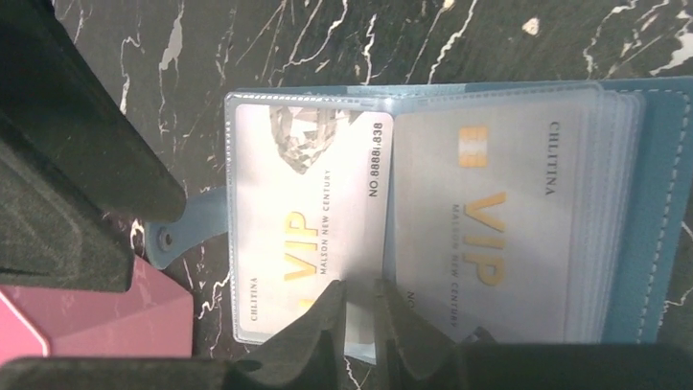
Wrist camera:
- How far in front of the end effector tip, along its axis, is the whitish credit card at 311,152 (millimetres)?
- Projected onto the approach axis, the distance from the fingertips to the whitish credit card at 311,152 comes to 31 millimetres.
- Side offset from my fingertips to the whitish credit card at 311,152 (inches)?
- The horizontal offset in the image from the tool tip to the whitish credit card at 311,152 is 0.4 inches left.
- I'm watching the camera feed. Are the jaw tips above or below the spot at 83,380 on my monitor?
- The jaw tips appear above the spot at 83,380 in the picture.
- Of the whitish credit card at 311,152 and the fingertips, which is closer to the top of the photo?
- The whitish credit card at 311,152 is closer to the top edge than the fingertips.
